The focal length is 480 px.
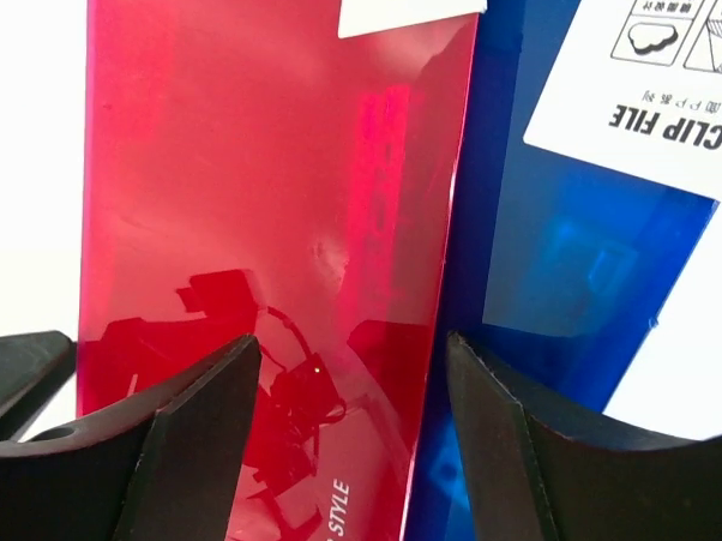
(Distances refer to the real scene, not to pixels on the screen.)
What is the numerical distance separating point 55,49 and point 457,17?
0.32m

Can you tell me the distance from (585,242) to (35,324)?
408 millimetres

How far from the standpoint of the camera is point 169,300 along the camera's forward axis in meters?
0.23

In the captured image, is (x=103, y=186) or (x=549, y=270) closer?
(x=549, y=270)

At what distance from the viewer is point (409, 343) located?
5.98 inches

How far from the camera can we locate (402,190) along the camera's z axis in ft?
0.50

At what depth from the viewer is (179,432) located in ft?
0.29

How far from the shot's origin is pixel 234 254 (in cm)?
20.4

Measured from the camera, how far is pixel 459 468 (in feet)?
0.48

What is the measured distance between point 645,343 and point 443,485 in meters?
0.07

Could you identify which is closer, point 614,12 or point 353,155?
point 614,12

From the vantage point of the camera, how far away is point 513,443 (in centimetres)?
8.0

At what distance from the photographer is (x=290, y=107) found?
0.18m

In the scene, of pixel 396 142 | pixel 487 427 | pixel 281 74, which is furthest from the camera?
pixel 281 74

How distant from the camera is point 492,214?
0.14 meters

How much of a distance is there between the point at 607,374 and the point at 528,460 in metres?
0.06

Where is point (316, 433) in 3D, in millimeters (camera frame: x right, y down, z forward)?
(-17, 61, 177)

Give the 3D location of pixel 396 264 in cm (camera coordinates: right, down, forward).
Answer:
(1.1, -0.2, 15.4)

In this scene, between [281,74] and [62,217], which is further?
[62,217]

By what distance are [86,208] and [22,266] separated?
157mm

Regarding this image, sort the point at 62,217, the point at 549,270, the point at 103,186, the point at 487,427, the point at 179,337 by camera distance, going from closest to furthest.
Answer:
the point at 487,427 < the point at 549,270 < the point at 179,337 < the point at 103,186 < the point at 62,217

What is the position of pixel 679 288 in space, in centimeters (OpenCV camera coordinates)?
(7.6, 0.4, 11.1)

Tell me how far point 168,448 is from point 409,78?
0.12m
